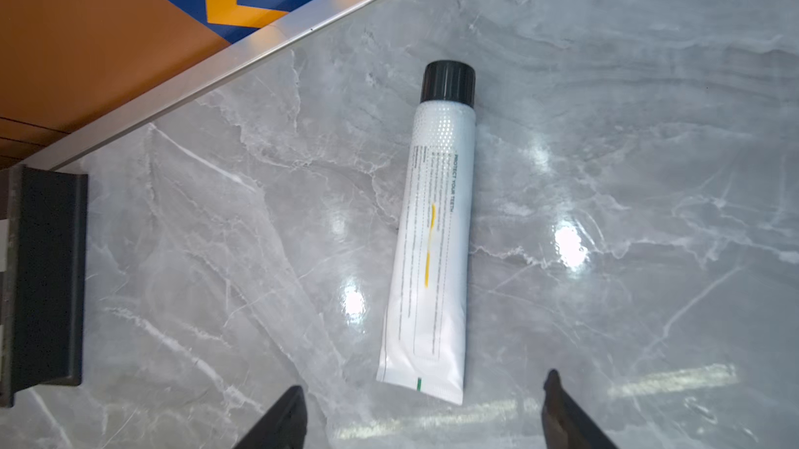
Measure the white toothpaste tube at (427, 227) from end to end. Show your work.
True size ≈ 16.4 cm
Edges: (419, 390), (437, 61)
Size in the image = √((437 − 419)² + (390 − 61)²) = 329 px
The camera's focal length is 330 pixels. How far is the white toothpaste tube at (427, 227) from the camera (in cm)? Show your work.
Depth = focal length × true size / size in the image = 330 × 16.4 / 329 = 16.4 cm
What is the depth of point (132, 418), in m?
0.245
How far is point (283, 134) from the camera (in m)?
0.226
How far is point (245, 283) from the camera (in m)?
0.225
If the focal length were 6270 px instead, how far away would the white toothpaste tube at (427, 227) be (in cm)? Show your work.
Depth = focal length × true size / size in the image = 6270 × 16.4 / 329 = 312.5 cm
